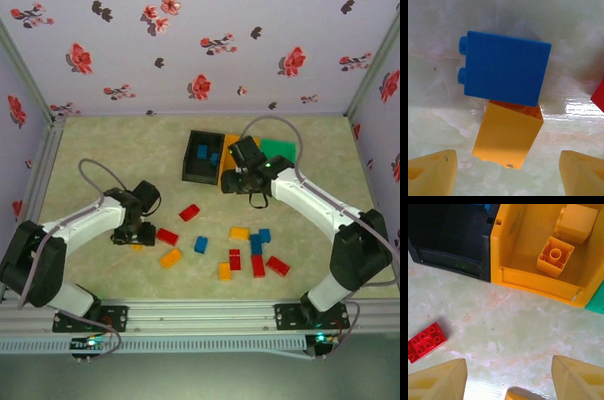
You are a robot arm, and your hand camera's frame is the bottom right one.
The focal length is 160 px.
**Along the line the hand is pointing, how far ahead of the fingertips does the black bin near (447, 257) lie? Roughly is fine.**
roughly 143 mm

**how much do we translate the arm in the plane normal to the approach direction to target the black bin near (447, 257)
Roughly is fine.**
left: 78 mm / up: 39 mm

